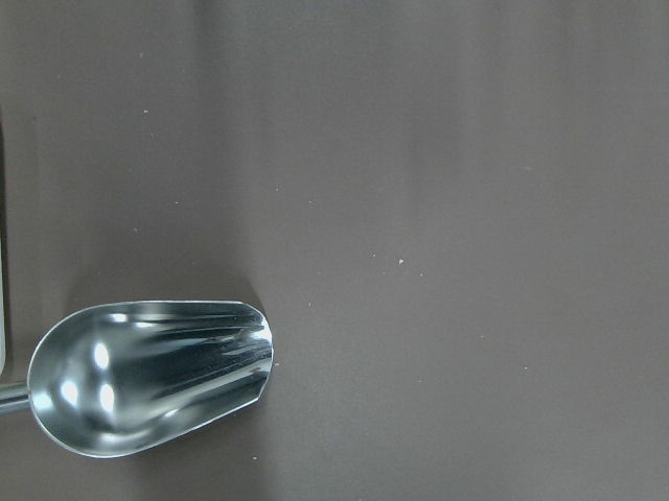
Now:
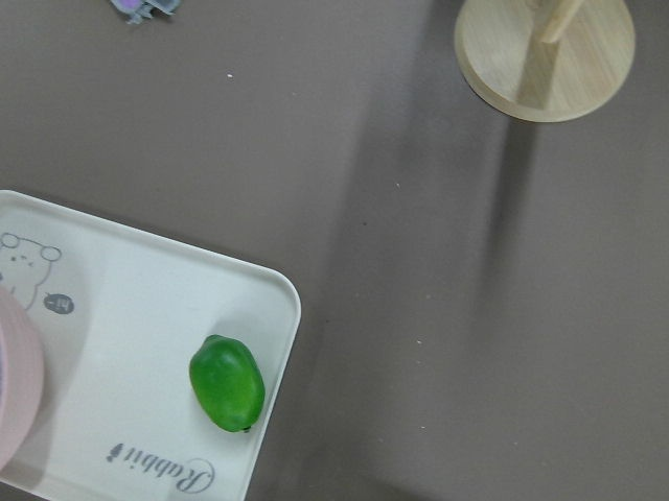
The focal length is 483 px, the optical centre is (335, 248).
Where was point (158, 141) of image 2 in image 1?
out of view
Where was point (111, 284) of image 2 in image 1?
out of view
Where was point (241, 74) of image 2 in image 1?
out of view
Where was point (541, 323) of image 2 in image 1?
[274, 46]
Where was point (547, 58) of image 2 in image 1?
out of view
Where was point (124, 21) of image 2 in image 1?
out of view
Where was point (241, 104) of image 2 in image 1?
out of view
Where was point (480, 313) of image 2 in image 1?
[203, 55]
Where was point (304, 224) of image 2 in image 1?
out of view
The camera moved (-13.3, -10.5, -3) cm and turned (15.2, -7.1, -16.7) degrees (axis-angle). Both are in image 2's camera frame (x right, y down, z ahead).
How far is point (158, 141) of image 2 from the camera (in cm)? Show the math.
Same point in image 1: out of view, so can't triangulate
Depth by eye: about 43.3 cm
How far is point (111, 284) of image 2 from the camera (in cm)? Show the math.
Same point in image 1: out of view, so can't triangulate
Depth by eye: about 40.9 cm
